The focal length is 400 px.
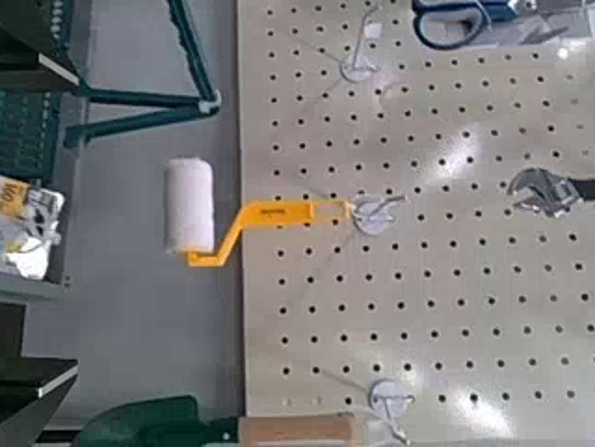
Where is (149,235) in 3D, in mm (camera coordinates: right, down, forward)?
(-170, 14, 450)

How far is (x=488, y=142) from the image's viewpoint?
436 mm

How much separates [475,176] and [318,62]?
0.211 meters

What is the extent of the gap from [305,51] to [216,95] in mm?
209

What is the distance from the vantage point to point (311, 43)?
1.535 ft

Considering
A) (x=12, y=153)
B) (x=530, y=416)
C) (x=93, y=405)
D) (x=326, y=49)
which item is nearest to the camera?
(x=12, y=153)

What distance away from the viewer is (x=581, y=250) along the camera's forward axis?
1.348 ft

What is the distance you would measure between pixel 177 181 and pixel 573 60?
0.441 m

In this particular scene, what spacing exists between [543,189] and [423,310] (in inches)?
5.90

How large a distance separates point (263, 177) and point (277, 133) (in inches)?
2.12

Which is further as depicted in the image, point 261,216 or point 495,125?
point 495,125

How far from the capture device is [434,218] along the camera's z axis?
41.9 cm

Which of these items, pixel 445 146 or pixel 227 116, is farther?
pixel 227 116

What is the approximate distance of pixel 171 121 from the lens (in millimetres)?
309

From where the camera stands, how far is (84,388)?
16.26 inches

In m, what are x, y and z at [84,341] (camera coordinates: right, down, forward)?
(-0.234, 0.130, 0.424)

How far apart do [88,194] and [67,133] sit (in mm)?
178

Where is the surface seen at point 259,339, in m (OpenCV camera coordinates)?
(-0.038, 0.115, 0.395)

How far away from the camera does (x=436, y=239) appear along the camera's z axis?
16.32 inches

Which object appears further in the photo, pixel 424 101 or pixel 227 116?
pixel 227 116

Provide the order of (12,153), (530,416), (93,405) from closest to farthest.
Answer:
(12,153)
(530,416)
(93,405)

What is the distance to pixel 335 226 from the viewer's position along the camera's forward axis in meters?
0.419

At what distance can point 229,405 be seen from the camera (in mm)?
407
